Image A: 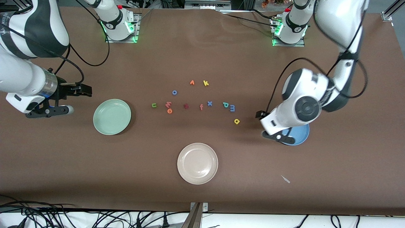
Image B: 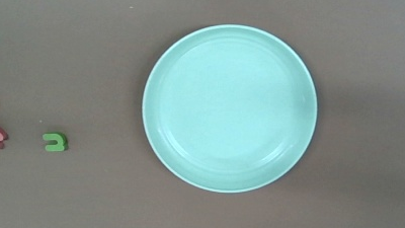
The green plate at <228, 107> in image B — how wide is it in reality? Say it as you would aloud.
Two hundred millimetres.
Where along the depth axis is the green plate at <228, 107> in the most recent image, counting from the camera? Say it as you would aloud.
Four hundred sixty-five millimetres.
